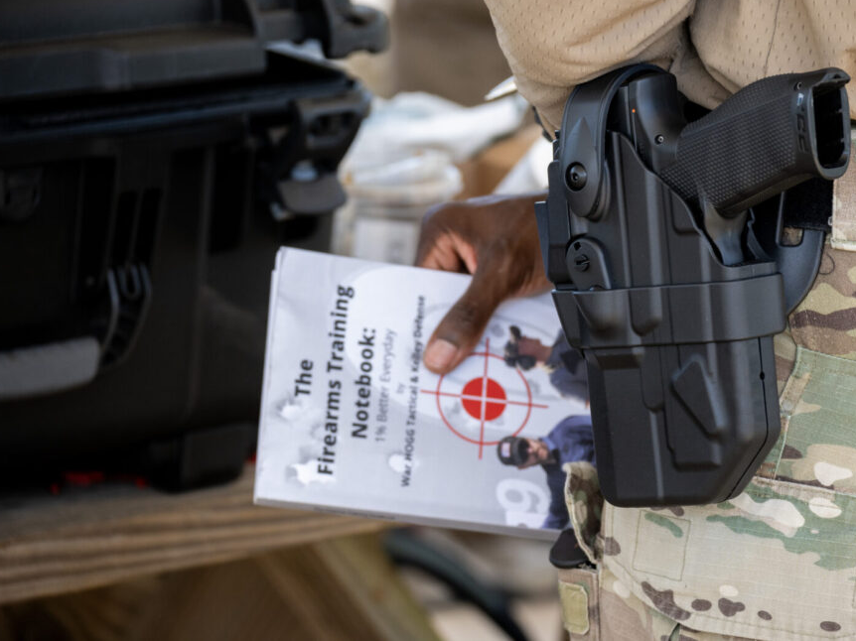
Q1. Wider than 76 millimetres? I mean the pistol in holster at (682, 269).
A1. Yes

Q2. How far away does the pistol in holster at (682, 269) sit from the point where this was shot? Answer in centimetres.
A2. 84.2

